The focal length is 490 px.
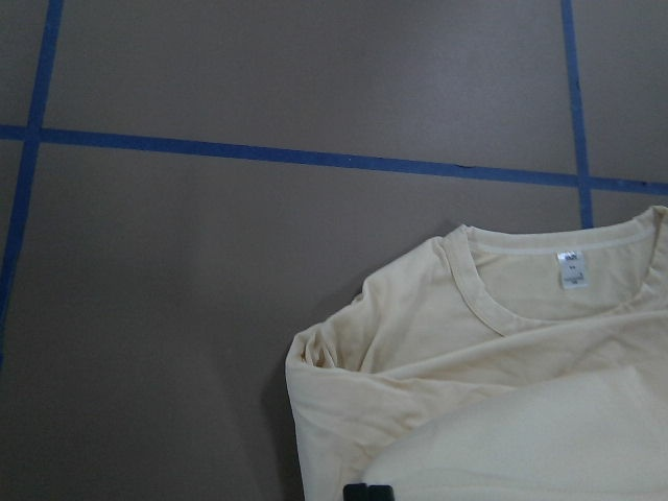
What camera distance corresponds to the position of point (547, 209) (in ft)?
1.20

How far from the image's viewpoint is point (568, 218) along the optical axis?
0.37 m

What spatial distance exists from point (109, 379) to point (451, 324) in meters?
0.23

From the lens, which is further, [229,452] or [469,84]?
[469,84]

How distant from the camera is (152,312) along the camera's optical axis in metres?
0.31

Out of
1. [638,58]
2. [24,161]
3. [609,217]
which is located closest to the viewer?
[24,161]

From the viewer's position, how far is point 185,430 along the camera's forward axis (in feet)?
0.99

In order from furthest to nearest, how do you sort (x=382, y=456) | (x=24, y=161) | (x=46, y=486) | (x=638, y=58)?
(x=638, y=58) > (x=24, y=161) > (x=46, y=486) > (x=382, y=456)

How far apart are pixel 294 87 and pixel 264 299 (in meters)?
0.16

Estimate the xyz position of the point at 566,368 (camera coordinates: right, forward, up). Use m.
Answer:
(0.161, 0.337, -0.080)

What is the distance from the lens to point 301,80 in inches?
14.13

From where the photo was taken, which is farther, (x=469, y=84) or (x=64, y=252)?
(x=469, y=84)

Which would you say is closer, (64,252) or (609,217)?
(64,252)

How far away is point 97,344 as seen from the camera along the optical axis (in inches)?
12.06

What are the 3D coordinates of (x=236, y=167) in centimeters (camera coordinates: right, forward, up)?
(-6.9, 34.0, 6.0)

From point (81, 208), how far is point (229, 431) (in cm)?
17.5

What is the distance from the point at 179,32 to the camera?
35.4cm

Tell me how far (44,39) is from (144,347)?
0.750ft

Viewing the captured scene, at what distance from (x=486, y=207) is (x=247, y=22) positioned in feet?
0.74

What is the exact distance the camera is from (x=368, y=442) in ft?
0.93

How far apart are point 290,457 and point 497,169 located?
0.25 meters

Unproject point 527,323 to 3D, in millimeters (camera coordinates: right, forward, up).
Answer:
(135, 340, -49)

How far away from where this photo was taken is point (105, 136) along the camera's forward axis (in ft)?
1.09
